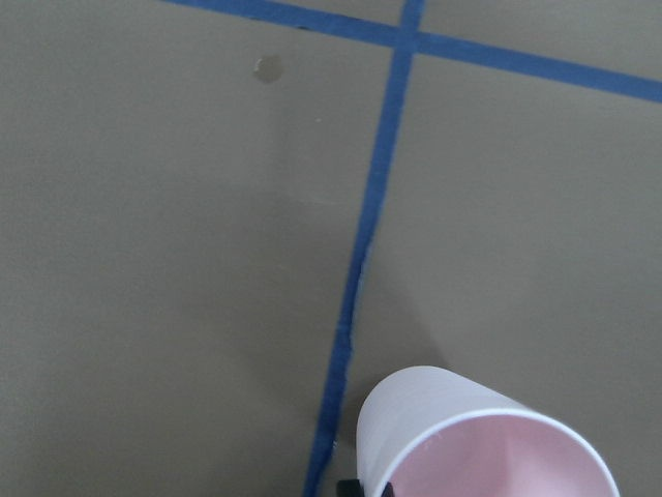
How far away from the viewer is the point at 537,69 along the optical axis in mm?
225

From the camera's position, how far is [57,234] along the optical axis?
0.22 meters

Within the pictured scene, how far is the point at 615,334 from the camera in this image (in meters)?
0.23

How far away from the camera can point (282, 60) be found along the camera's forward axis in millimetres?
222

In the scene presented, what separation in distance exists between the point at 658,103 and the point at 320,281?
18.1 centimetres

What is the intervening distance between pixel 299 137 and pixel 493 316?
0.12 m

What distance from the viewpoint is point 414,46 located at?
8.80 inches

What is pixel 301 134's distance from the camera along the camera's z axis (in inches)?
8.78

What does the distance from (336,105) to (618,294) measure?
0.16 m

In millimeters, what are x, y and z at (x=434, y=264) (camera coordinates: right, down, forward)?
(48, 6, 225)

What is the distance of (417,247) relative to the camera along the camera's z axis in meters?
0.23

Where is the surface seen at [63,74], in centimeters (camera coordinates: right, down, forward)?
(-12.3, -8.1, 22.0)

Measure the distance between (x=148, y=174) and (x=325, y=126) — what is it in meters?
0.08

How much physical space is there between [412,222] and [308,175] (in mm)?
53

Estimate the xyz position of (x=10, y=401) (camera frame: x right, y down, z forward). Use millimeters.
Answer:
(-149, 69, 222)

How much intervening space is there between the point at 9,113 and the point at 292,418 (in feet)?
0.63

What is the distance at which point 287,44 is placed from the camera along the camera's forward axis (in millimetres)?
222

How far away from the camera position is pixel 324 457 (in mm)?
225
